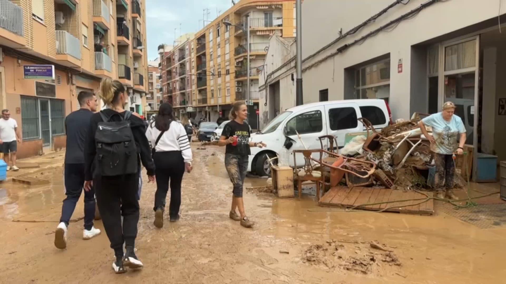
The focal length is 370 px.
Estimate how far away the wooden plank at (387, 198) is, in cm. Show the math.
Edges: (382, 188), (382, 209)
Real size ~ 33.8 cm
Size in pixels = 209 - 188 = 21 px
Distance from the camera = focal length * real size / size in pixels = 370 * 33.8 / 21 = 595.5 cm
